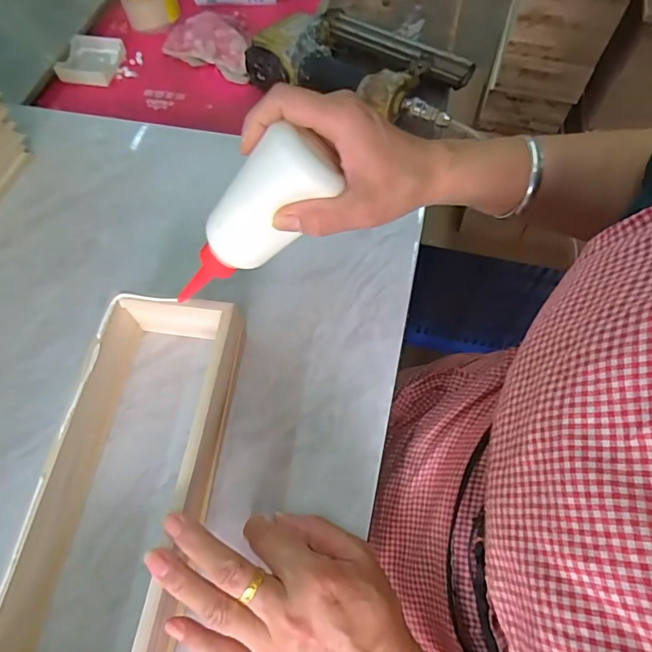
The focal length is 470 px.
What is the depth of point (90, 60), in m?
0.624
